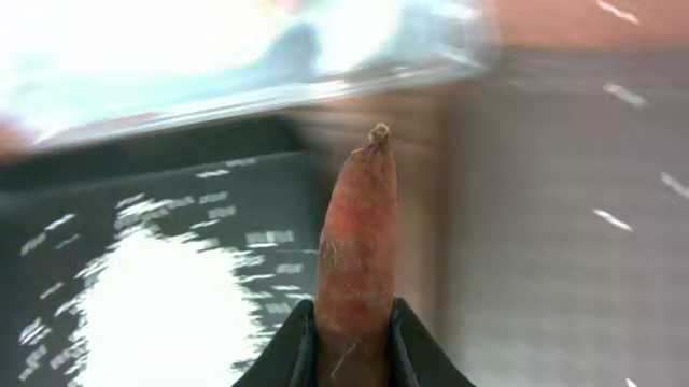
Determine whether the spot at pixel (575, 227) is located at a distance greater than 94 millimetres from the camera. Yep.
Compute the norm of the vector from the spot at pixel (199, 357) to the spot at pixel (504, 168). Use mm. 213
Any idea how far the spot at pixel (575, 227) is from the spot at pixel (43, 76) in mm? 373
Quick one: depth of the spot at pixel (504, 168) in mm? 204
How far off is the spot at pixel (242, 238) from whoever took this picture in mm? 217
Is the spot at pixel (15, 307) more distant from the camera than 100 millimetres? Yep.
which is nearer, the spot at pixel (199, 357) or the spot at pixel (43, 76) spot at pixel (199, 357)
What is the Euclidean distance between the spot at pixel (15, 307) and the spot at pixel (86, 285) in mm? 53
